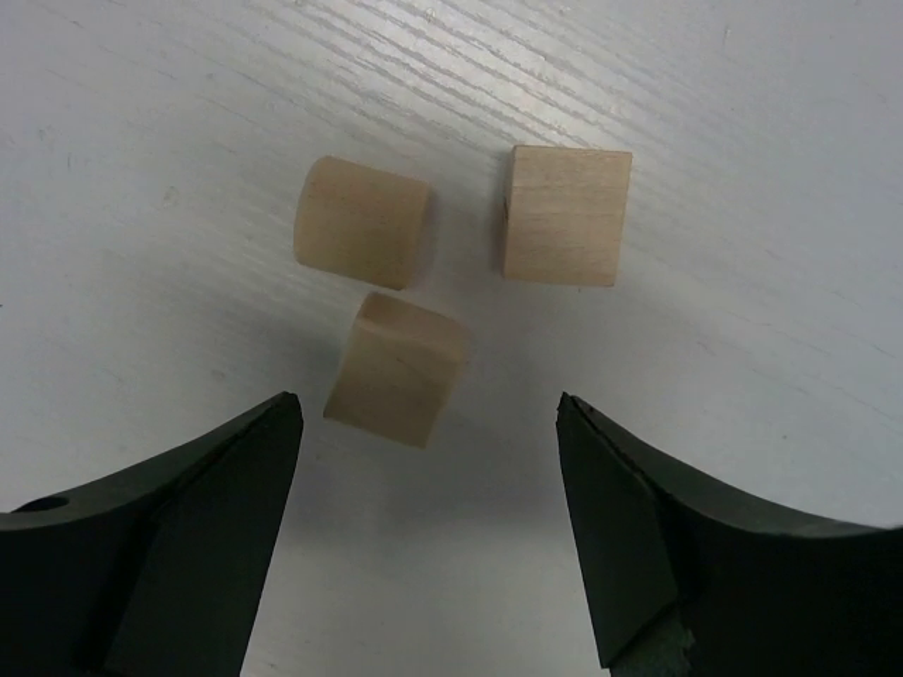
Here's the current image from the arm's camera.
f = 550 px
Jaw opening for the pale beige cube seen at (402, 366)? Spell it out.
three centimetres
